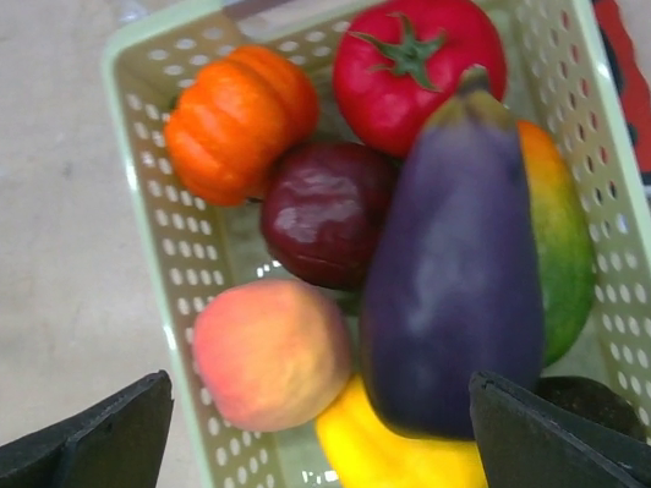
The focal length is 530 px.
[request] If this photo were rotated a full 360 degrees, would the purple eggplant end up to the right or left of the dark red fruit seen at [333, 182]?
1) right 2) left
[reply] 1) right
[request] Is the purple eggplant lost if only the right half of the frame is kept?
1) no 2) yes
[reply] 1) no
